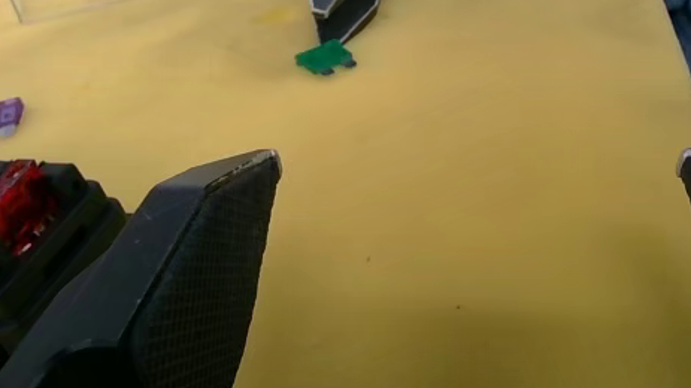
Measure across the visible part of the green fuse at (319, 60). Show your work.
True span ≈ 1.8 cm
Opposite edges: (303, 66), (349, 51)
Span in pixels = √((349 − 303)² + (66 − 51)²) = 48 px
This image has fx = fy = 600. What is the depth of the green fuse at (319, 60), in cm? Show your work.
Depth = focal length × true span / span in pixels = 600 × 1.8 / 48 = 22.5 cm
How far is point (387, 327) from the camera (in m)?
0.120
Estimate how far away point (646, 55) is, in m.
0.211
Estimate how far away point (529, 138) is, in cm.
17.4
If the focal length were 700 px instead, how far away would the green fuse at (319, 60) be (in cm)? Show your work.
Depth = focal length × true span / span in pixels = 700 × 1.8 / 48 = 26.2 cm
